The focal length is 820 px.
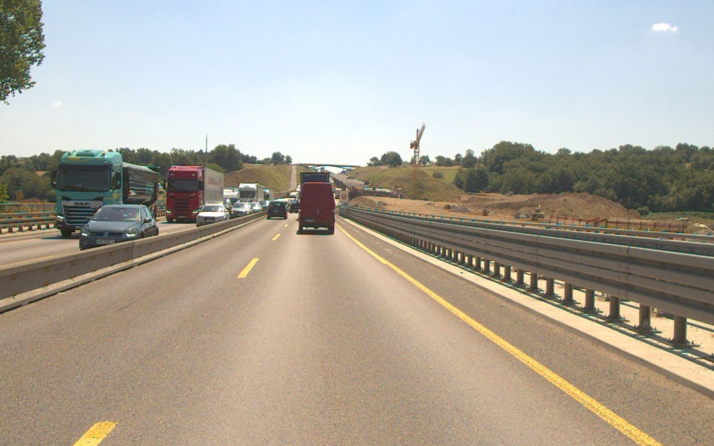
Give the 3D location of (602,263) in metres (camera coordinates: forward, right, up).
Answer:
(11.13, 3.28, -0.51)

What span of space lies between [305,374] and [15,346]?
12.0ft

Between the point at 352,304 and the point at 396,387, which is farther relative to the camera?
the point at 352,304

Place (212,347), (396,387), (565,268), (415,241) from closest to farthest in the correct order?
(396,387) → (212,347) → (565,268) → (415,241)

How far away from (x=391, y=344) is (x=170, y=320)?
326 cm

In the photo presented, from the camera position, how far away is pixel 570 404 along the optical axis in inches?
264

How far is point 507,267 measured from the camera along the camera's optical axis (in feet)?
56.5

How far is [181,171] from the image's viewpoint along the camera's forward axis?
60118mm

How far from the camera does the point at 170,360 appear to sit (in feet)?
26.7

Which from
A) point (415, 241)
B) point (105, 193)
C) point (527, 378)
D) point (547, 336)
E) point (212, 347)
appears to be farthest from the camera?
point (105, 193)

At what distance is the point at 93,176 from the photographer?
1473 inches

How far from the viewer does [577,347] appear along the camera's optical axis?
9301mm

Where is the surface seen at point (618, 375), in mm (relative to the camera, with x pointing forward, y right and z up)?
(7714, 2418, -1348)

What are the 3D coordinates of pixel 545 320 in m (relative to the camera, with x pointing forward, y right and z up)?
(11.55, 2.62, -1.30)

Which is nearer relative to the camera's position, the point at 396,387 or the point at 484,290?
the point at 396,387

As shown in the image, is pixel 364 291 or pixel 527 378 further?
pixel 364 291

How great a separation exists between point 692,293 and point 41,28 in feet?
191

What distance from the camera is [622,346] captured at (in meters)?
9.10

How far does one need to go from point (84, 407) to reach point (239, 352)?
245 centimetres

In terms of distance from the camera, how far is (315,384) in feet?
23.5

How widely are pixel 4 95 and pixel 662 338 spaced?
53.2 meters

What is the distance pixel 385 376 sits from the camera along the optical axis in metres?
7.51

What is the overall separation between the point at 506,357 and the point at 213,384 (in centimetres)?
325
